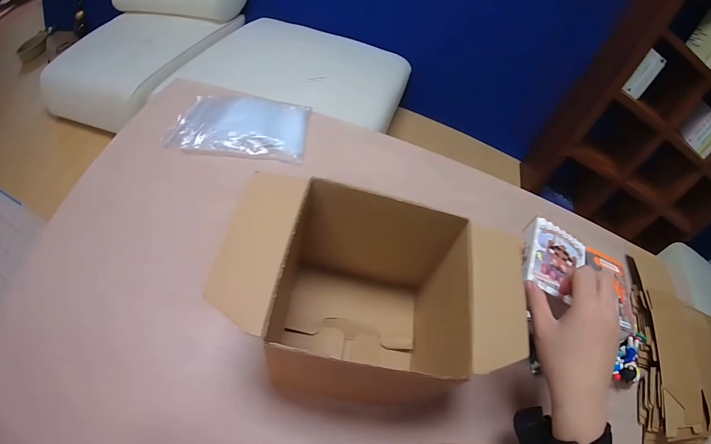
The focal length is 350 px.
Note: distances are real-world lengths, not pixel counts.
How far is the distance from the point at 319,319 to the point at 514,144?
6.126ft

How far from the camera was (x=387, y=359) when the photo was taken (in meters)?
0.368

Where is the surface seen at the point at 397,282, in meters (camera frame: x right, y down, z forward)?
(0.052, 0.075, 0.427)

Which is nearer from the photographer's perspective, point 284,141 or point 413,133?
point 284,141

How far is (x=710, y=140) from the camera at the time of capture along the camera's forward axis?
3.466ft

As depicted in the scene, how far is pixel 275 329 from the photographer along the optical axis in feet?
1.117

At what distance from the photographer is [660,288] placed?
0.477 meters

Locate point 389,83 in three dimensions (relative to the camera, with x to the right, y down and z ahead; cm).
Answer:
(13.9, -62.6, 148.6)

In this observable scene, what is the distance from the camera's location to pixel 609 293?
0.844 ft

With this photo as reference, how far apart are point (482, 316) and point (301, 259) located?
0.708ft

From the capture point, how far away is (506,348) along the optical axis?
0.789ft

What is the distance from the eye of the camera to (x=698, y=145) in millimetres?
1108

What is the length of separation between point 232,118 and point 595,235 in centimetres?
68.5

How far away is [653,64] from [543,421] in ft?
5.296

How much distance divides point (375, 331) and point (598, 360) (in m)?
0.239

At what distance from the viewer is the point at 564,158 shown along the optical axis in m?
1.531

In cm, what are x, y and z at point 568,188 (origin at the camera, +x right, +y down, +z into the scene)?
(117.7, -21.2, 170.1)

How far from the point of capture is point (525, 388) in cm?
37.7

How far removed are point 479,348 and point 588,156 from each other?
165.1cm
